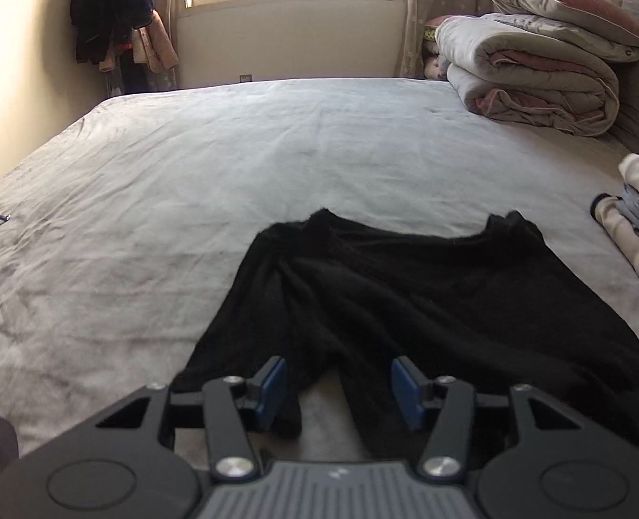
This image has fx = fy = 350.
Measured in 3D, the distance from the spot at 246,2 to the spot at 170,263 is 233.6 centimetres.
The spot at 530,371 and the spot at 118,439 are 22.4 centimetres apart.
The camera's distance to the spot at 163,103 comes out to 112.4 centimetres.
